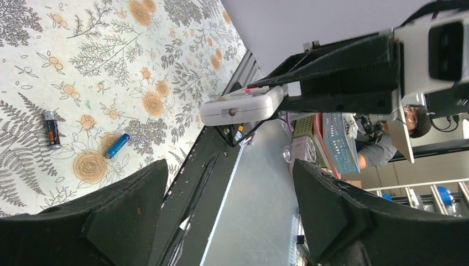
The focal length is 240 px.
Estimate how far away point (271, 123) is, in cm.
82.2
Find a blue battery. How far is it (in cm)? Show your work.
Location: (118, 145)
Endpoints: (106, 157), (127, 134)
Size in pixels = sqrt((127 - 106)^2 + (157 - 134)^2) = 31 px
Real size ≈ 4.2 cm
Depth = focal length * real size / size in pixels = 240 * 4.2 / 31 = 32.5 cm
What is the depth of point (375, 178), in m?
4.293
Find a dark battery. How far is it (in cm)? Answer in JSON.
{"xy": [51, 129], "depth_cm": 25.7}
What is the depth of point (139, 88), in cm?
38.3
